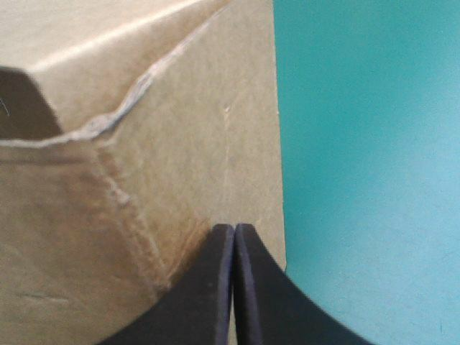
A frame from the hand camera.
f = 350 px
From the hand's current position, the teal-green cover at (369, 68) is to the right.
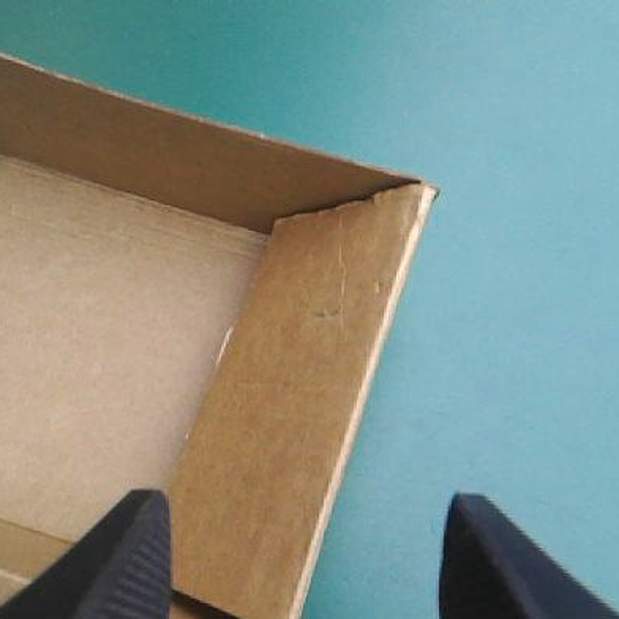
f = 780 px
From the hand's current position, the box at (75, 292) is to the left.
